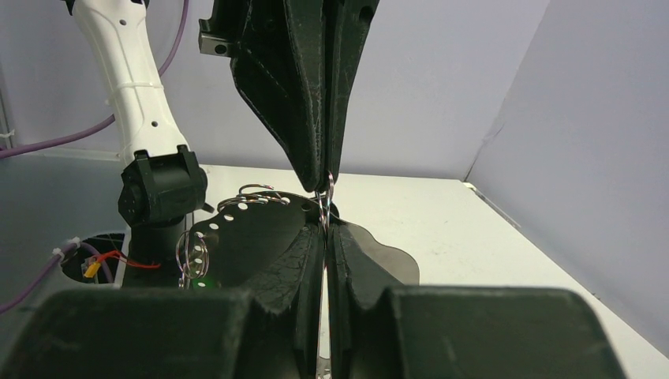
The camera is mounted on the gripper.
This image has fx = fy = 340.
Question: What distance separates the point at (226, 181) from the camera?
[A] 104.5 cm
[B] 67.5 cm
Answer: B

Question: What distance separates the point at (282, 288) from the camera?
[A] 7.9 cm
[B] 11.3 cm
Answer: A

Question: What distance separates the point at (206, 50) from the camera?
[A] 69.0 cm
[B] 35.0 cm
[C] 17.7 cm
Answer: C

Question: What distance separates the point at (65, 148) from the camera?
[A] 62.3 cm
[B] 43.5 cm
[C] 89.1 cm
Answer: A

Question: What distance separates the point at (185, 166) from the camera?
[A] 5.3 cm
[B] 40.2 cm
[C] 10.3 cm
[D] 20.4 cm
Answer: B

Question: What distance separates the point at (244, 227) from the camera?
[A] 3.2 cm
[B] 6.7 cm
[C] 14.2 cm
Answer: C

